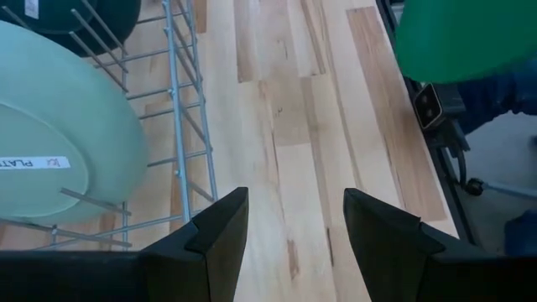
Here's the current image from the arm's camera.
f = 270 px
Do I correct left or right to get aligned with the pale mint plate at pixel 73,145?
Left.
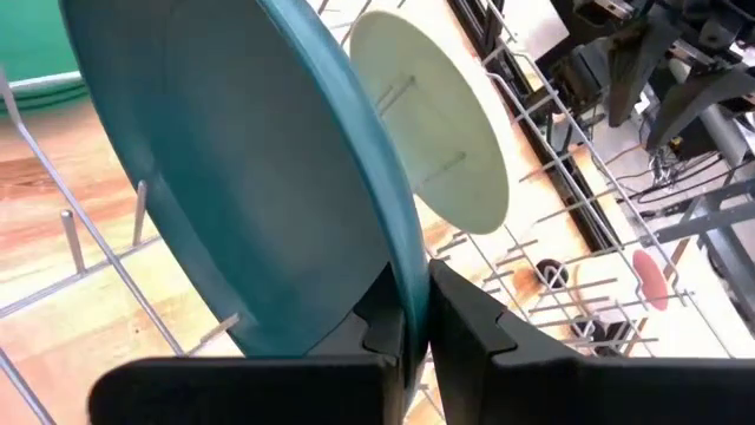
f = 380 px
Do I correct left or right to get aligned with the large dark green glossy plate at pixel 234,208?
Left.
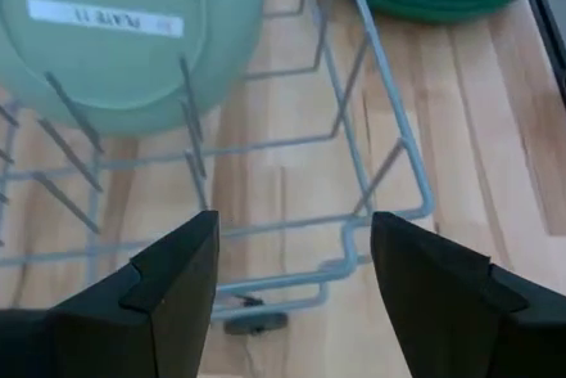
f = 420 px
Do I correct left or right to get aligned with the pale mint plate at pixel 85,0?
Left.
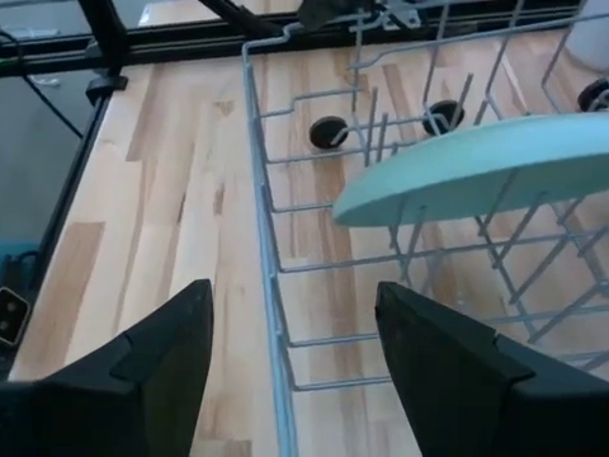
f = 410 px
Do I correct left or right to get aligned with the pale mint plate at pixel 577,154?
Right.
